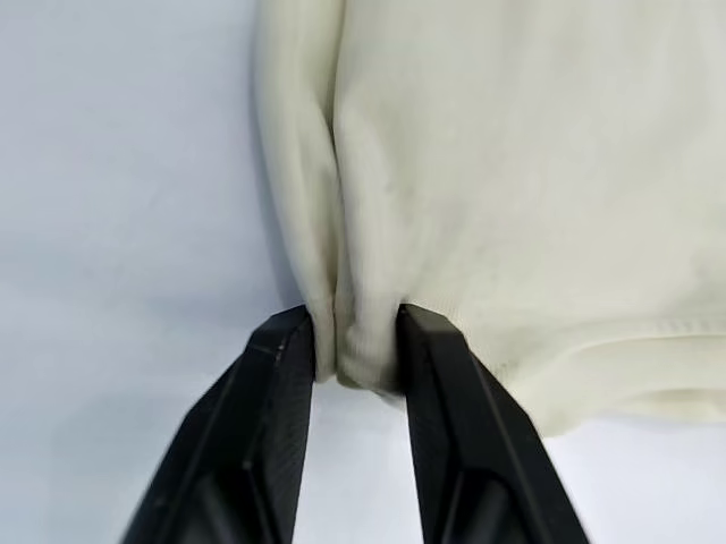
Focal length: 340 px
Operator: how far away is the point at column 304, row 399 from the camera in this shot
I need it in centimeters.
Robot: 7.8cm.
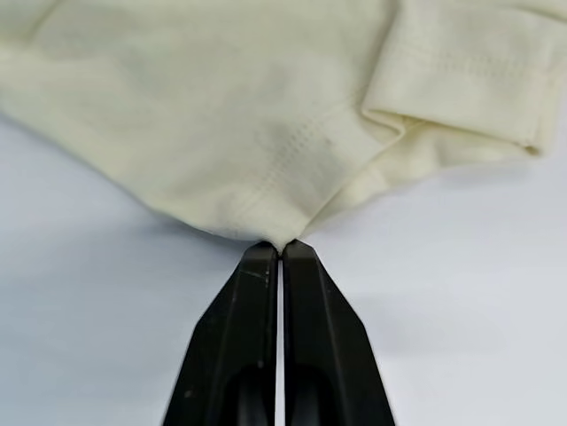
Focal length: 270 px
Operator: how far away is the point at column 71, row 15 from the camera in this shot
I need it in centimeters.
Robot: 9.3cm.
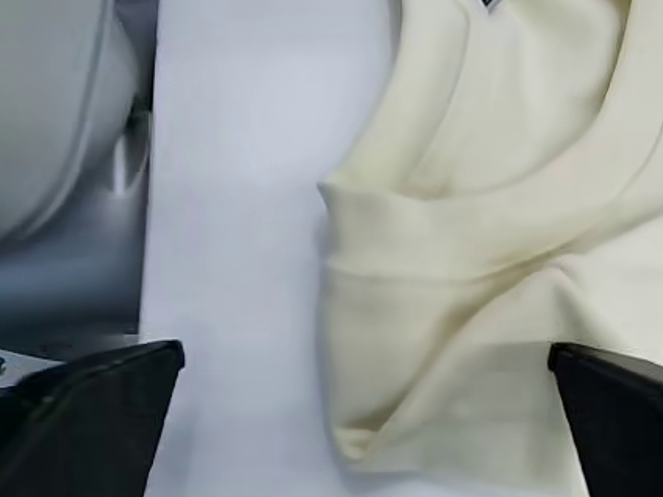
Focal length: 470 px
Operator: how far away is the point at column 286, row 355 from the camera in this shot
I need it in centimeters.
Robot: 10.9cm.
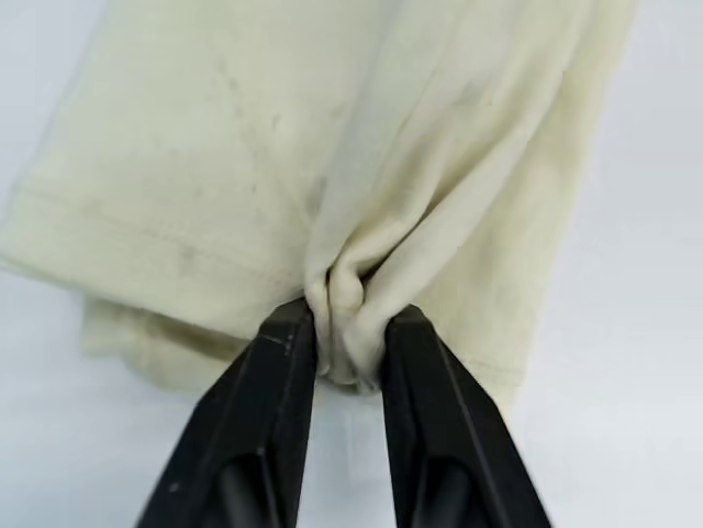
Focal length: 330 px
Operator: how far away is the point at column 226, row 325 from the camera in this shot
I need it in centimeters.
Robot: 8.7cm.
